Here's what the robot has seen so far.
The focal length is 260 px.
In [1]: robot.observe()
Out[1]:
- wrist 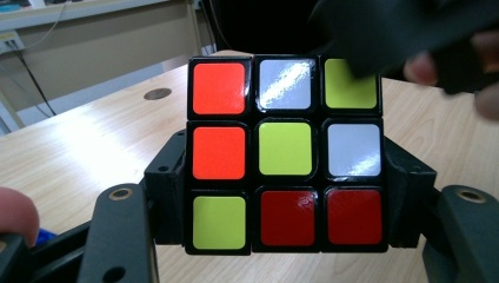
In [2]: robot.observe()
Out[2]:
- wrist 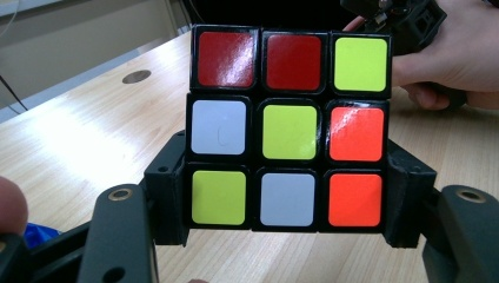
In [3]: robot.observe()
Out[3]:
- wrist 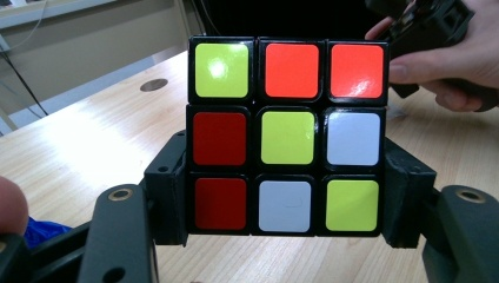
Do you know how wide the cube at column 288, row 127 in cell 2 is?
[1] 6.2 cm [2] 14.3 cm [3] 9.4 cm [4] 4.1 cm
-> 1
